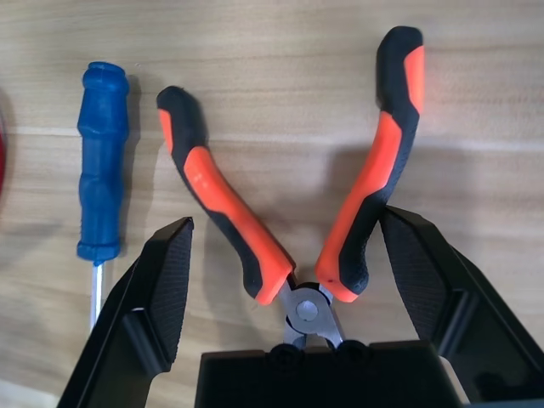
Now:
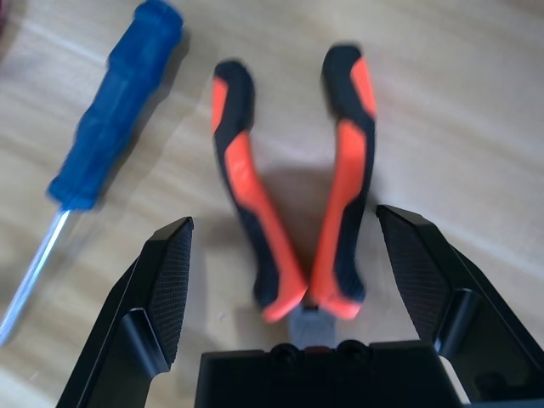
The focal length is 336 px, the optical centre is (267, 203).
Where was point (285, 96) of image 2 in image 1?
[235, 100]
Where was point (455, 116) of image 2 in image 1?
hidden
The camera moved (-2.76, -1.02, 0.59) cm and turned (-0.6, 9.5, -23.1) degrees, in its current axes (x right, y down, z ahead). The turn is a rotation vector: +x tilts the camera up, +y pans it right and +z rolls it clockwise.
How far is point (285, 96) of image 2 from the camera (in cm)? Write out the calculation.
Match in image 1: (235, 100)
Lens distortion: small
Without the rotation = (235, 100) rotated by (0.6, -9.5, 23.1) degrees = (224, 79)
Parallax in x = 224 - 285 = -61 px
Pixels from centre = 224 - 267 = -43 px
Depth = (focal length * move right - pixels from centre * move ahead) / parallax = (336 * (-2.76) - (-43) * 0.59) / (-61) = (-927.36 - (-25.37)) / (-61) = -901.99 / (-61) = 14.8 cm
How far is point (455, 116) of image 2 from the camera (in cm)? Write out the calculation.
Match in image 1: hidden, so can't triangulate
Depth ≈ 14.5 cm
